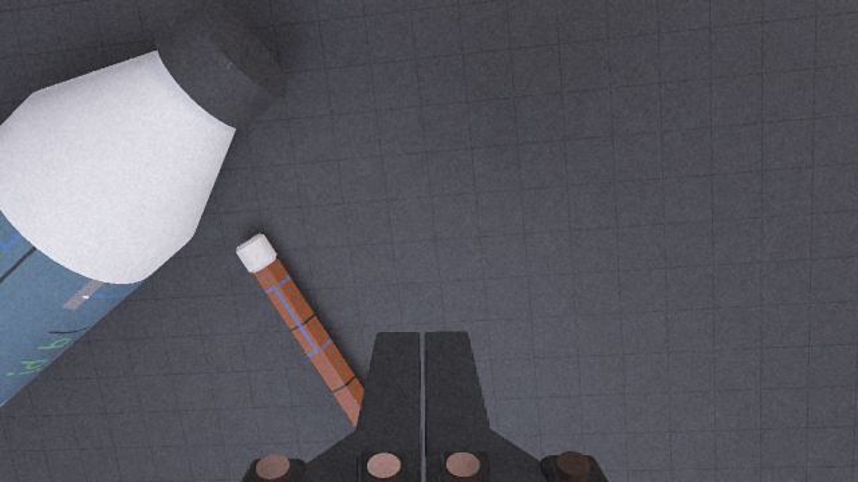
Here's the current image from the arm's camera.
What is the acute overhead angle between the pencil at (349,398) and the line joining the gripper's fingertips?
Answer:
59 degrees
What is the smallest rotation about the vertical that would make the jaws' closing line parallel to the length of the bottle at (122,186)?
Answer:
40 degrees
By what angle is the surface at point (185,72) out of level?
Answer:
5 degrees
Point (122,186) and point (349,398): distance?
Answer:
9.0 cm
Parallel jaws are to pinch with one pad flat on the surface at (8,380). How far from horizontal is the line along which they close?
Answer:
25 degrees
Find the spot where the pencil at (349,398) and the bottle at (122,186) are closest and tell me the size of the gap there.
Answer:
1.4 cm
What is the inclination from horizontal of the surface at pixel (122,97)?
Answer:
33 degrees
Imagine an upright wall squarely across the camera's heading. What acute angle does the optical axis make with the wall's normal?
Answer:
73 degrees
